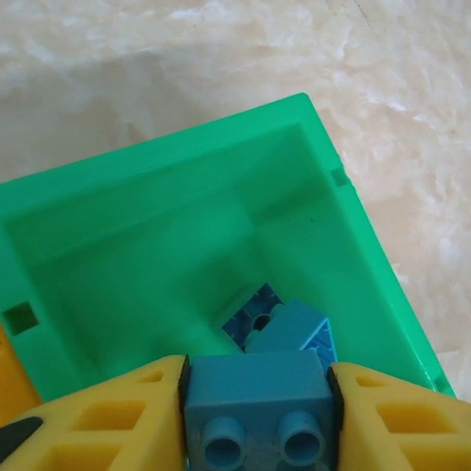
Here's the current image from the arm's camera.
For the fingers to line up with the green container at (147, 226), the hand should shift 5.6 centimeters left.
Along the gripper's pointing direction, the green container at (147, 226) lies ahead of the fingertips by 10.2 centimeters.
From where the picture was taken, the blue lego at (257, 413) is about 7.6 centimeters away.
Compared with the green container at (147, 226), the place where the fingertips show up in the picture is lower.
